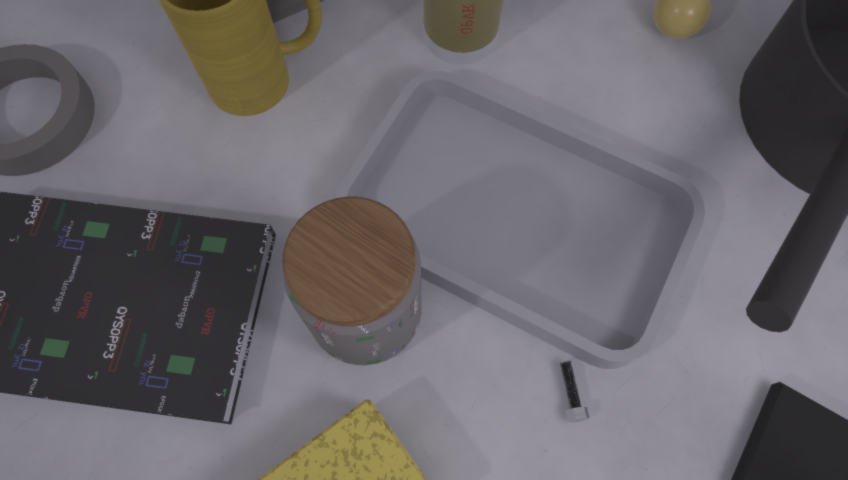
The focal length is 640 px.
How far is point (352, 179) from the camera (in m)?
0.457
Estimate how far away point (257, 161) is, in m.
0.490
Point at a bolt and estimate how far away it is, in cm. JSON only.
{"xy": [572, 395], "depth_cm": 41.6}
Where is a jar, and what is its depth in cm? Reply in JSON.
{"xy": [354, 279], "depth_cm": 33.9}
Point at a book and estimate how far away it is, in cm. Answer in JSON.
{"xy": [128, 305], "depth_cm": 42.7}
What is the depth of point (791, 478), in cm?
39.2
